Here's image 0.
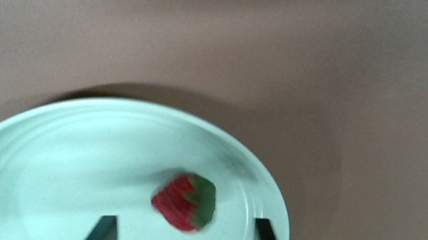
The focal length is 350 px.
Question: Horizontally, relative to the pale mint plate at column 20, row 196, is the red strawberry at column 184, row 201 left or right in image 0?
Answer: Right

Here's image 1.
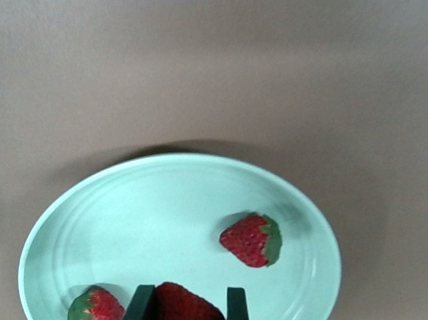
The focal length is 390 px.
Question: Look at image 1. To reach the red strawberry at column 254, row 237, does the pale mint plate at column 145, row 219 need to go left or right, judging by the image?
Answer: Right

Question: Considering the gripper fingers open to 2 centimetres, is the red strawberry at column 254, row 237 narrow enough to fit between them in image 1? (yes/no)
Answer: No

